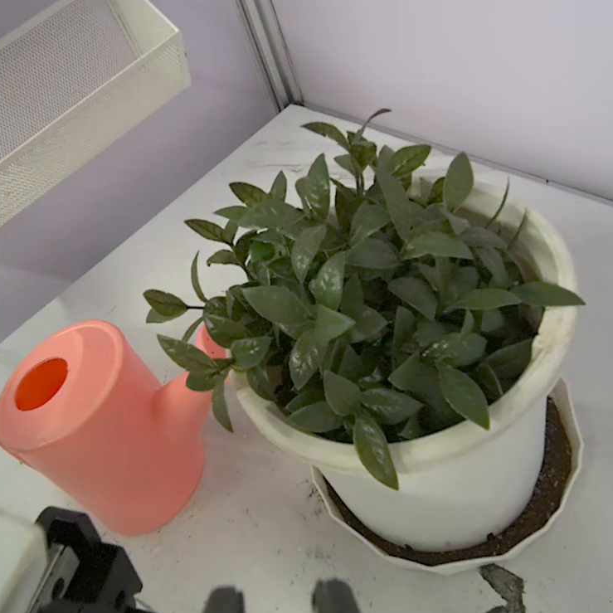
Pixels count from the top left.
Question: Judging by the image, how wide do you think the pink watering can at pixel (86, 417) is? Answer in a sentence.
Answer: A gripper closing on the pink watering can at pixel (86, 417) needs an opening of about 89 mm.

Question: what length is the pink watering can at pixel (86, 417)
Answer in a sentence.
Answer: The object referred to as the pink watering can at pixel (86, 417) is roughly 143 mm long.

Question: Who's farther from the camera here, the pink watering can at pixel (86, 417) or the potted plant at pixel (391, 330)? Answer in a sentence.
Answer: For the pink watering can at pixel (86, 417) versus the potted plant at pixel (391, 330), the deeper object is the pink watering can.

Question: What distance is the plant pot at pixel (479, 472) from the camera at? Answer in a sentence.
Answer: In this image, the depth of the plant pot at pixel (479, 472) is roughly 254 mm.

